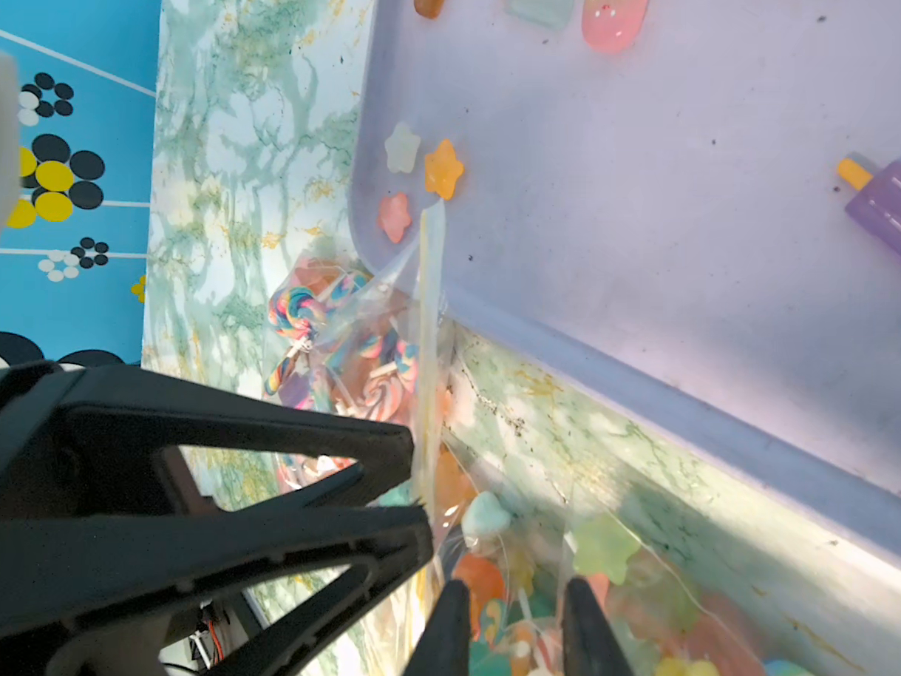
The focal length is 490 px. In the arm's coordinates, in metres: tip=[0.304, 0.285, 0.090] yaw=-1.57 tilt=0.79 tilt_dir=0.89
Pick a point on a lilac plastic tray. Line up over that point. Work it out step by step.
Lilac plastic tray: pixel (663, 255)
Spot straight below the gripper: (660, 494)
Error right in the image: about 0.003 m
Error up in the image: about 0.071 m
Image right, in the arm's axes = (cos(yaw), sin(yaw)) = (cos(-1.57), sin(-1.57)) = (0.001, -1.000)
Image up, in the arm's axes = (-sin(yaw), cos(yaw)) = (1.000, 0.001)
Move = error right * image right + error up * image up = 0.003 * (0.001, -1.000) + 0.071 * (1.000, 0.001) = (0.071, -0.003) m
Target = tip + move = (0.304, 0.285) + (0.071, -0.003) = (0.375, 0.282) m
Length of the move = sqrt(0.071^2 + (-0.003)^2) = 0.071 m
Lined up before the move (within 0.02 m)? 0.071 >= 0.02, so no
